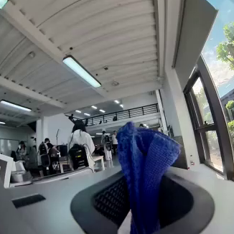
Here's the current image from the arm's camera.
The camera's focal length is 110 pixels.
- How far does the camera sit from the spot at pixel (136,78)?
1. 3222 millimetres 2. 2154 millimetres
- 1.
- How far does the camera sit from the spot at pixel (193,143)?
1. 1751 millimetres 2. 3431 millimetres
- 1.
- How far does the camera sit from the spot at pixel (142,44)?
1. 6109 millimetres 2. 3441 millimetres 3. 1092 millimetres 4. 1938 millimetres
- 4.
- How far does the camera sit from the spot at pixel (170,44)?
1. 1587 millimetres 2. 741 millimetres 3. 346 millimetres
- 1.
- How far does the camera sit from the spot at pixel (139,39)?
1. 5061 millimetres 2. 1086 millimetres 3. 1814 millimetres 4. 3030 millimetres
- 3.
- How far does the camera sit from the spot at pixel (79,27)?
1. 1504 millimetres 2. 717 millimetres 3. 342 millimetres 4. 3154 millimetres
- 1.
